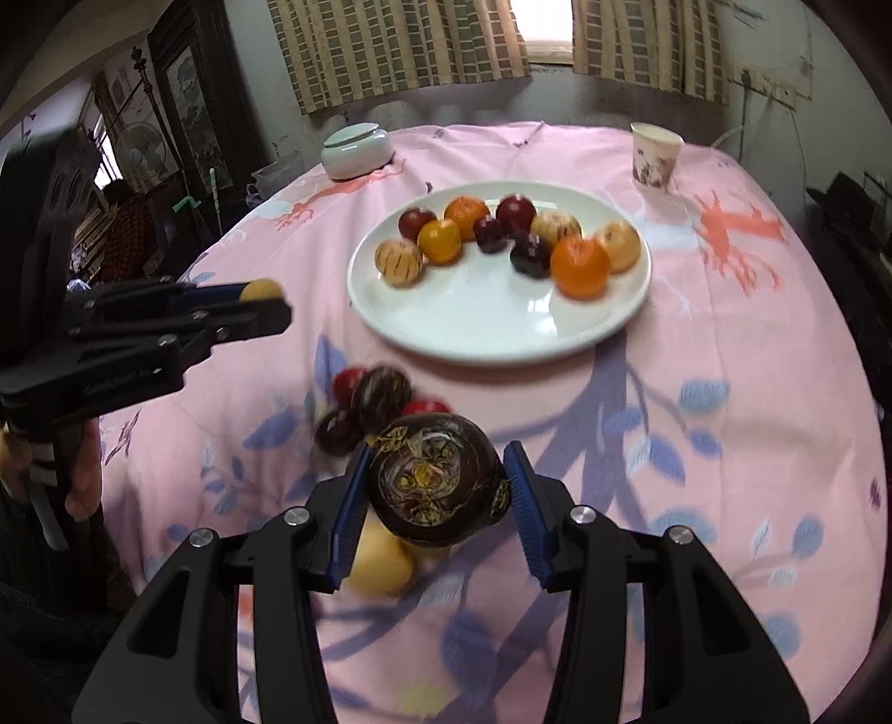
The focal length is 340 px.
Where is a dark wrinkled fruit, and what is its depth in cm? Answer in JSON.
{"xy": [382, 393], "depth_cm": 19.3}
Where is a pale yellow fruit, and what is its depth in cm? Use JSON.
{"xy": [617, 237], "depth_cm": 22.9}
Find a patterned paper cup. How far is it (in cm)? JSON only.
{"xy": [658, 147], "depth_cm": 28.9}
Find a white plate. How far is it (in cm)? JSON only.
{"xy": [475, 310], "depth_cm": 25.8}
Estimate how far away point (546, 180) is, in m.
0.40
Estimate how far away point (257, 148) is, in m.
1.29
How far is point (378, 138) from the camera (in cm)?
50.9
